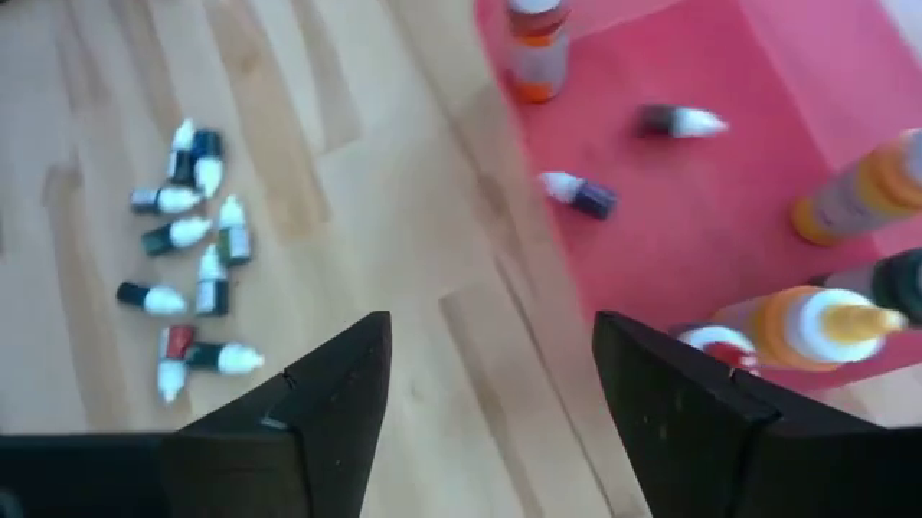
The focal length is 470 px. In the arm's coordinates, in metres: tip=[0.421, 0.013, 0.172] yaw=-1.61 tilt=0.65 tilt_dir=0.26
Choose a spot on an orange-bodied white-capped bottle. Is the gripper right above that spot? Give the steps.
Orange-bodied white-capped bottle: pixel (869, 199)
Spot straight below the gripper: (544, 365)
Offset right in the picture ≈ 0.153 m
Offset up in the picture ≈ 0.071 m
Picture right, in the arm's axes = (cos(yaw), sin(yaw)) = (cos(-1.61), sin(-1.61)) = (-0.039, -0.999)
Picture up, in the arm's axes = (-sin(yaw), cos(yaw)) = (0.999, -0.039)
Move = offset right · picture right + offset up · picture up = 0.153 · (-0.039, -0.999) + 0.071 · (0.999, -0.039) = (0.065, -0.156) m
Target = tip + move = (0.421, 0.013) + (0.065, -0.156) = (0.486, -0.143) m
Distance to move = √(0.065² + (-0.156)²) = 0.169 m
Lined up (within 0.02 m)? 0.169 ≥ 0.02, so no
